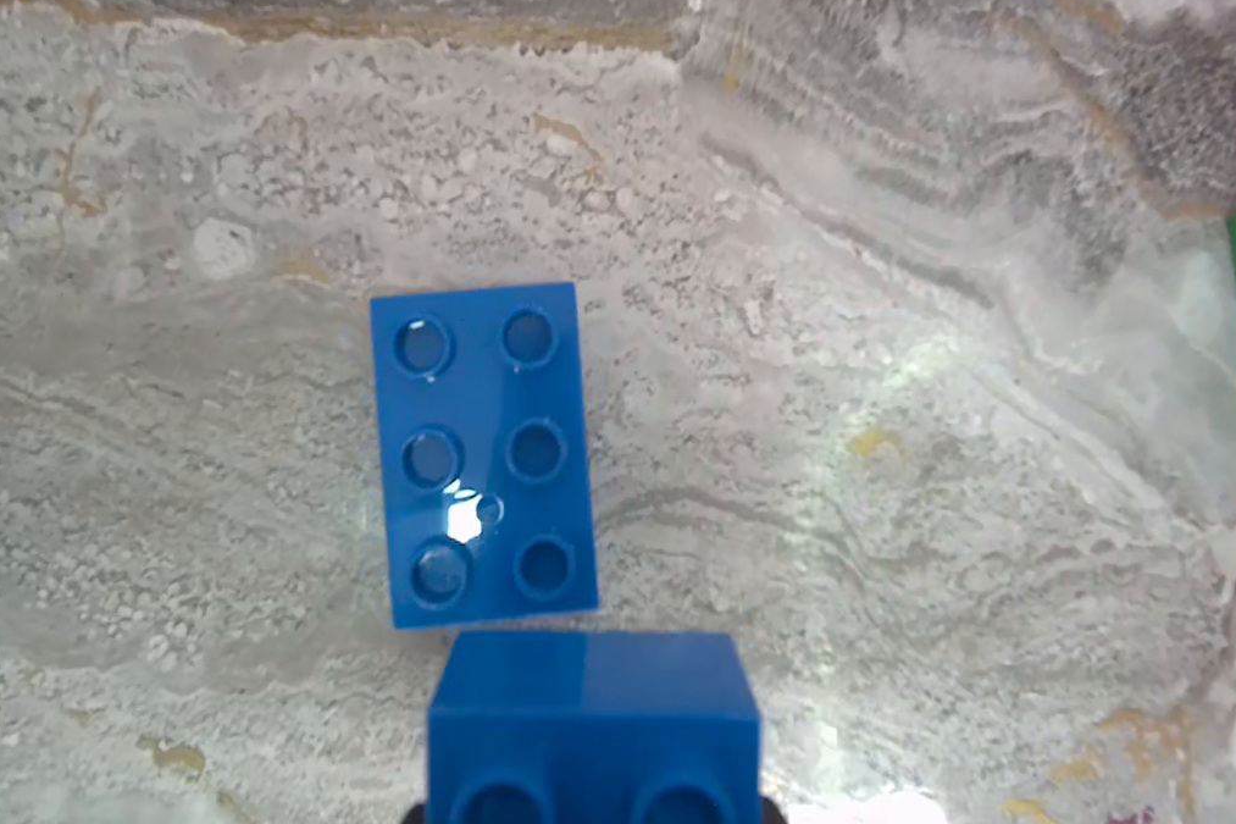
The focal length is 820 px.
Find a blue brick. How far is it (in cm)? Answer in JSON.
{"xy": [597, 808], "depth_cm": 7.7}
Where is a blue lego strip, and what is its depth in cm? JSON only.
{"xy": [475, 357], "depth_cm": 12.5}
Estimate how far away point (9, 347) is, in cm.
14.1
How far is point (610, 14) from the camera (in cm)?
14.7
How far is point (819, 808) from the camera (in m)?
0.15
